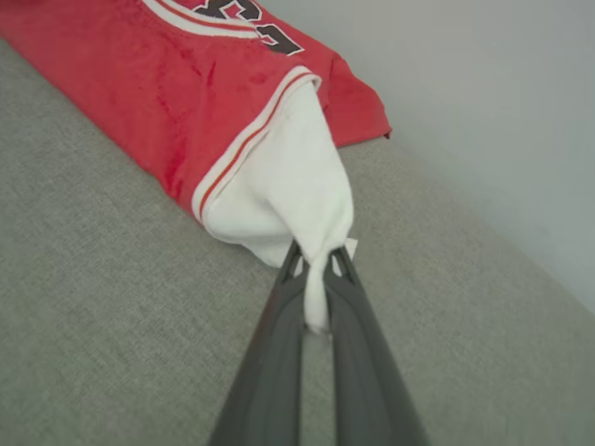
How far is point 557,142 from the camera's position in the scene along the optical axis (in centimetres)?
31.2

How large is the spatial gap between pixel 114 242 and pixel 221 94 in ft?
0.34

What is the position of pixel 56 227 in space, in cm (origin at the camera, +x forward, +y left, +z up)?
(16.2, 12.7, -0.2)

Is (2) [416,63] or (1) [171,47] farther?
(2) [416,63]

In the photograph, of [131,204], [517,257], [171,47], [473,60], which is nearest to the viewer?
[131,204]

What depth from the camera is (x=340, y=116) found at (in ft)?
0.93

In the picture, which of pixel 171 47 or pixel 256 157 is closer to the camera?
pixel 256 157

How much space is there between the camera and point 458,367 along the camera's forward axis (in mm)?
195

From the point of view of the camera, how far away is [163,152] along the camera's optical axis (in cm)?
18.7

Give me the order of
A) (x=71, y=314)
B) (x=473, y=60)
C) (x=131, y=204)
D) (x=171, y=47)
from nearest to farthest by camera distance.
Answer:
1. (x=71, y=314)
2. (x=131, y=204)
3. (x=171, y=47)
4. (x=473, y=60)

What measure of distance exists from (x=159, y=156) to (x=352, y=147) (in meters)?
0.16

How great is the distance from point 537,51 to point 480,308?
25.9 centimetres

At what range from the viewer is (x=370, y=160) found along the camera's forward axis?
0.894 ft

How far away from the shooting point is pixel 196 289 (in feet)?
0.55

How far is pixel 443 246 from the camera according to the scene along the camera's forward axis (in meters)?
0.25

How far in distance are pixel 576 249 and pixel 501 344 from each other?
25.9 cm

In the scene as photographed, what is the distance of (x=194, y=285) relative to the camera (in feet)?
0.55

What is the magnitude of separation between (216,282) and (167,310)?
0.03 m

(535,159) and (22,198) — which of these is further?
(535,159)

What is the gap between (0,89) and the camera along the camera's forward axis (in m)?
0.19

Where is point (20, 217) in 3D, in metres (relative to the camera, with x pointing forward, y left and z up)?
(0.160, 0.144, 0.003)

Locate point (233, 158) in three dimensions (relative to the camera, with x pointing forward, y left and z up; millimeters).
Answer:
(158, 33, 33)

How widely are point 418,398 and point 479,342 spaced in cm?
6.9
